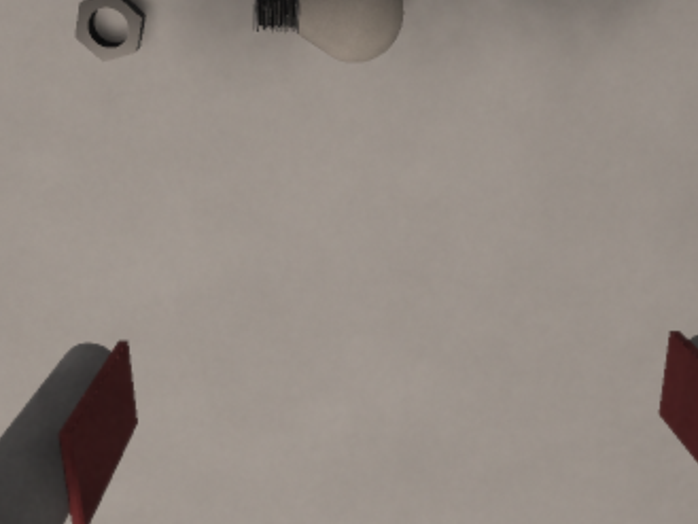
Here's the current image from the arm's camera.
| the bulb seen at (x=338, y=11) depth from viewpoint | 8in |
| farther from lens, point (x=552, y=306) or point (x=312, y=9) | point (x=552, y=306) |
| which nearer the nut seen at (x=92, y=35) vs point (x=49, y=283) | the nut seen at (x=92, y=35) |
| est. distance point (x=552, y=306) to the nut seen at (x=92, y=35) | 8in |
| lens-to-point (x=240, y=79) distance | 9in |
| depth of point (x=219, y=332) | 11in |
